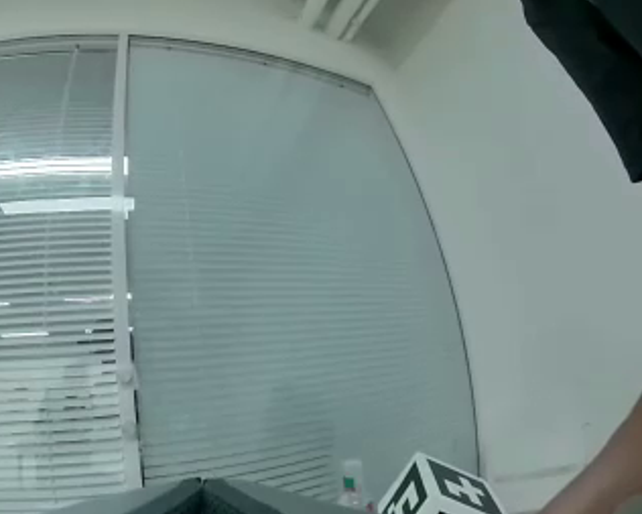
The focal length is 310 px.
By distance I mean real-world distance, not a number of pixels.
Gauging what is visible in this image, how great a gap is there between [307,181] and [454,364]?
0.787m

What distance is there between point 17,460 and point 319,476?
27.05 inches

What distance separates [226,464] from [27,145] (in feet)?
3.191

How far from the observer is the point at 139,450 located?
0.433 metres

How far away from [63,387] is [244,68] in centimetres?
127.7

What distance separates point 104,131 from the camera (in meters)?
0.719

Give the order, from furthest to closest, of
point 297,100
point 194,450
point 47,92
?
point 297,100
point 47,92
point 194,450

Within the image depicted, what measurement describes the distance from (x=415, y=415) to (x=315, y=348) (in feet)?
1.315

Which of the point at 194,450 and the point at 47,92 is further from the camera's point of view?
the point at 47,92

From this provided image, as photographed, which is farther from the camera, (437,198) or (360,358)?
(437,198)

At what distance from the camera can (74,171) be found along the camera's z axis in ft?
2.035

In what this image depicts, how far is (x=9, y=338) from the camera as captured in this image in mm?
382

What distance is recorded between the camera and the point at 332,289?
88.5 centimetres

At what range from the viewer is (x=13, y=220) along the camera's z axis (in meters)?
0.485

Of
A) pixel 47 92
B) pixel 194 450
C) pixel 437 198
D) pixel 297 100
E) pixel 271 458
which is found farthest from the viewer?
pixel 437 198

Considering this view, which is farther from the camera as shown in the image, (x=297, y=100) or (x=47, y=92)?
(x=297, y=100)

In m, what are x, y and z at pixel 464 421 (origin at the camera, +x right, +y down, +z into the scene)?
(0.540, 0.533, 1.015)

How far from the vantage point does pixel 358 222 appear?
1.070m

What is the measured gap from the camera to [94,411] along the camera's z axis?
42.1cm

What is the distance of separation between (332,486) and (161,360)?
522 millimetres

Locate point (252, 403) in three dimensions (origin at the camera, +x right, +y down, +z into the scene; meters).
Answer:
(-0.136, 0.321, 0.618)

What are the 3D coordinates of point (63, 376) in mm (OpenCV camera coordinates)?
(-486, 216, 416)

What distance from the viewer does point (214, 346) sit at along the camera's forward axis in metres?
0.626
